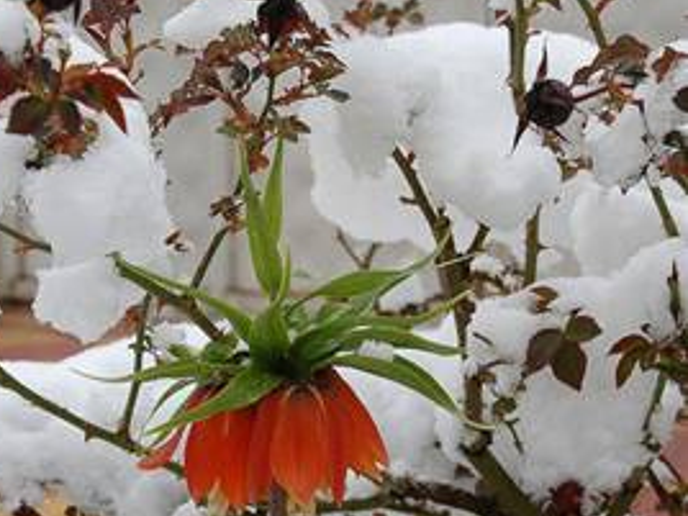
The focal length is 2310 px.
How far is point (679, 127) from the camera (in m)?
1.550
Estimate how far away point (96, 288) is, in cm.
151.4
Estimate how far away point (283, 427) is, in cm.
136.8
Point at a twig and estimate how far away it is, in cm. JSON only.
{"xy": [6, 381], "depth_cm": 161.8}
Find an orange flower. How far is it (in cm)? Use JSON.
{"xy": [278, 445], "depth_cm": 136.6}
